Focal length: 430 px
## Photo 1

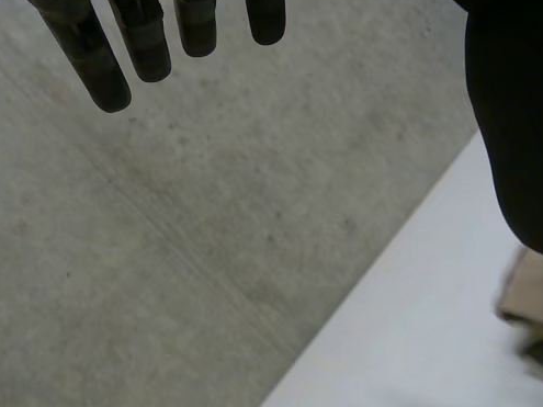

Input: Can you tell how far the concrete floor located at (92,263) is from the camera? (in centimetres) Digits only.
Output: 58.8
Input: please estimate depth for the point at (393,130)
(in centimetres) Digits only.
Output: 77.8
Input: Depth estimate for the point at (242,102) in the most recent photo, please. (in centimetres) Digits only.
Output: 70.3
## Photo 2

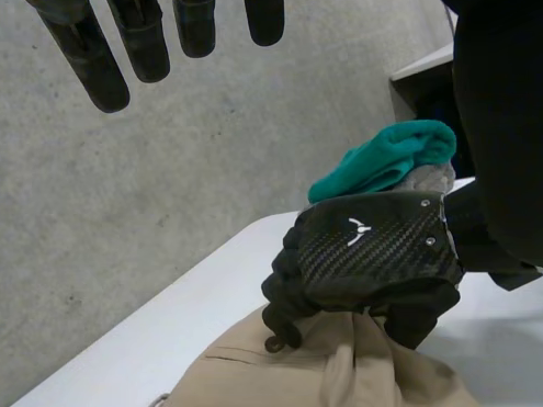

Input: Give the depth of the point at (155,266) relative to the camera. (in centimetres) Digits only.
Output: 76.9
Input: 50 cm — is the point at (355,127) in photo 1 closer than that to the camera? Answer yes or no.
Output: no
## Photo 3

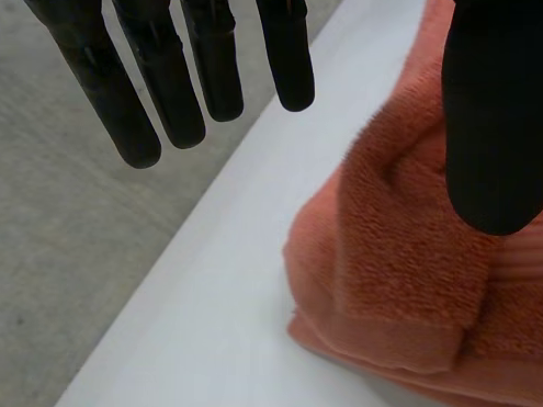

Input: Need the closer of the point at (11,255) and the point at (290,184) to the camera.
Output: point at (290,184)
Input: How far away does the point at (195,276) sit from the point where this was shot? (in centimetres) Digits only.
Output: 44.7
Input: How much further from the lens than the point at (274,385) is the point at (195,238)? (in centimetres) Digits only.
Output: 30.5
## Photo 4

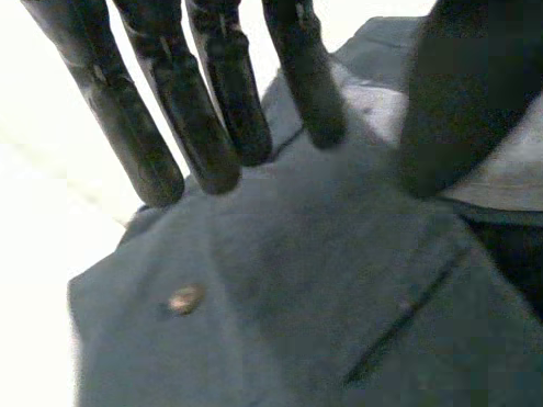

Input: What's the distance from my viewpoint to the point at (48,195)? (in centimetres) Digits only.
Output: 44.8
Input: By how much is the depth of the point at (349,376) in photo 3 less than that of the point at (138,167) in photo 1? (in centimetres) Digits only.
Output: 43.3
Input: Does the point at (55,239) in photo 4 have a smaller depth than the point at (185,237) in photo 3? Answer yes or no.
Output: yes
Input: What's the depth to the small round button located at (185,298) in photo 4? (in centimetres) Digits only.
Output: 19.9
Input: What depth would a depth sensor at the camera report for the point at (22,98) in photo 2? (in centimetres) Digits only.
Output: 64.0
